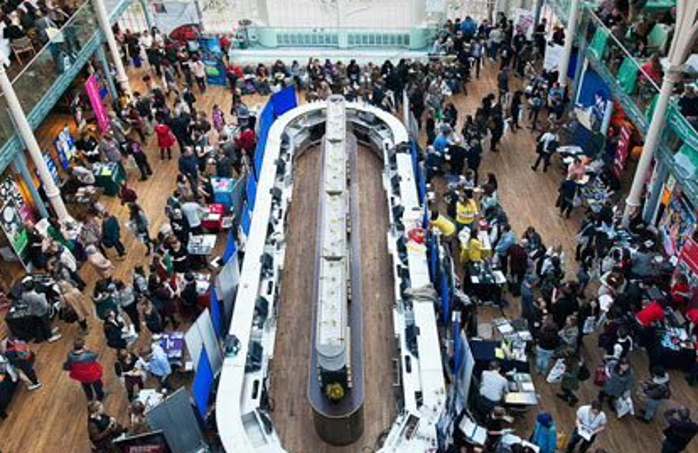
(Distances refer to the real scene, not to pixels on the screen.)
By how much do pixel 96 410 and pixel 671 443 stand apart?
9.40 meters

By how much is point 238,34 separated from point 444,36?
9033 mm

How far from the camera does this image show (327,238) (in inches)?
483

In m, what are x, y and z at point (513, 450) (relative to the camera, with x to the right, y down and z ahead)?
(2.63, 3.59, 9.90)

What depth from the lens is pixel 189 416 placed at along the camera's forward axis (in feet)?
33.6

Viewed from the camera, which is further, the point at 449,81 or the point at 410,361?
the point at 449,81

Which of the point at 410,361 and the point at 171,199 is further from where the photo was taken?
the point at 171,199

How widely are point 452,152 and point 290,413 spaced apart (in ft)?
29.4

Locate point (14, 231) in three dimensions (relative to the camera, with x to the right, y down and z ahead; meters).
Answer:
(-7.91, 0.13, 14.84)

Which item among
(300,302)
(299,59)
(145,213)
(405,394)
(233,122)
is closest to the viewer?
(405,394)

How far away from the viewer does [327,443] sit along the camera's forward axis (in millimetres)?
10953

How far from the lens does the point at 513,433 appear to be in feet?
34.8

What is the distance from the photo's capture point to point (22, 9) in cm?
1813

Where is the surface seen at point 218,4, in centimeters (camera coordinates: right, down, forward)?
(-575, -979, 2780)

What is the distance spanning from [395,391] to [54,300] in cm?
772

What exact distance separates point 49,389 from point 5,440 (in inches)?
49.4

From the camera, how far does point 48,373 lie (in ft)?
42.9

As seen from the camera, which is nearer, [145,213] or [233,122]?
[145,213]

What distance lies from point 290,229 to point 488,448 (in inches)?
310

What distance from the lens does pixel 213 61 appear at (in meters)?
24.2

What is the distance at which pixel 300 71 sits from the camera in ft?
77.1

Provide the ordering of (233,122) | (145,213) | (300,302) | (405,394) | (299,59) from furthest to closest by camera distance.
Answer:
(299,59) → (233,122) → (145,213) → (300,302) → (405,394)

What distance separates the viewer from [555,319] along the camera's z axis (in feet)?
41.8
